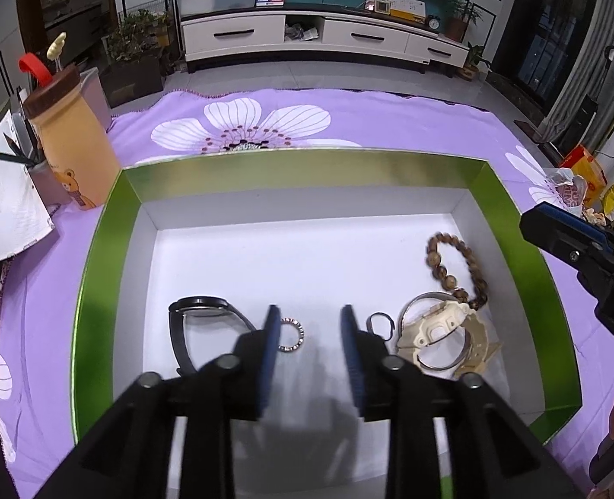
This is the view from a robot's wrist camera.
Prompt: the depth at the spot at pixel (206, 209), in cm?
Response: approx. 18.4cm

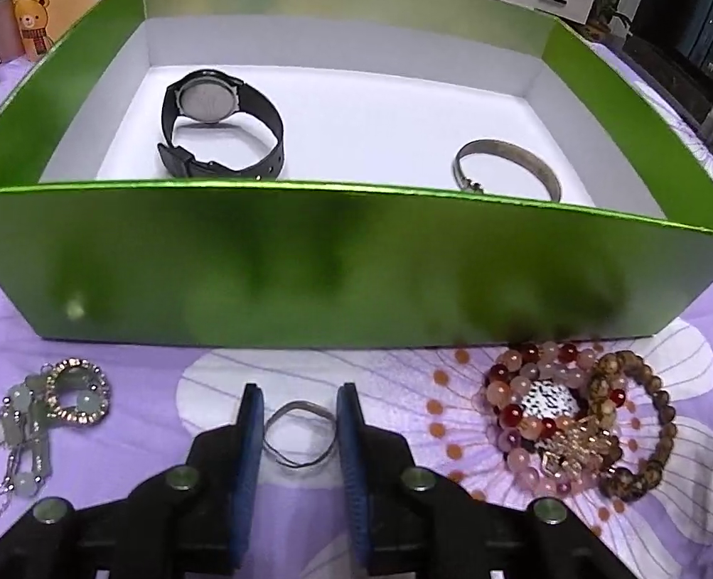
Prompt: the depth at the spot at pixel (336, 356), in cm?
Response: approx. 14.8cm

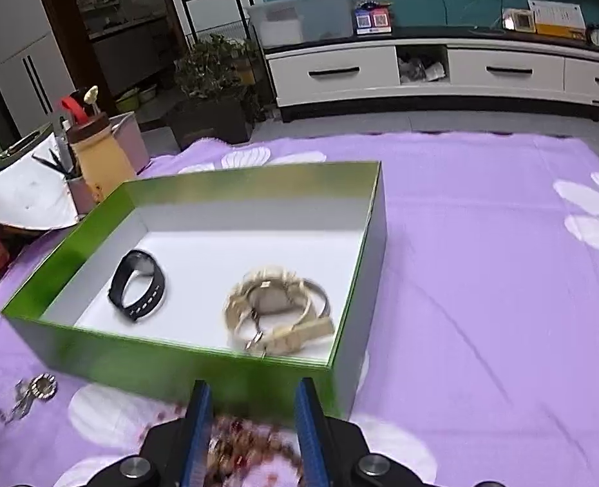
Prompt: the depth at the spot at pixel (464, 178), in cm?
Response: approx. 41.9cm

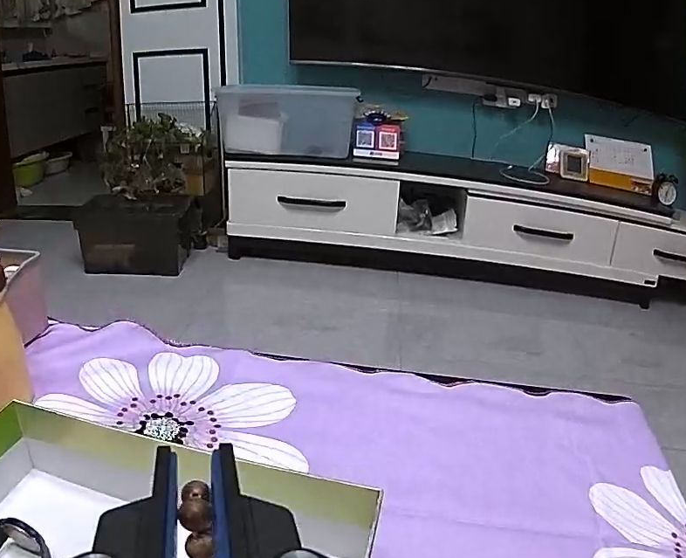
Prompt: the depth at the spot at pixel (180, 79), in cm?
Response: approx. 199.3cm

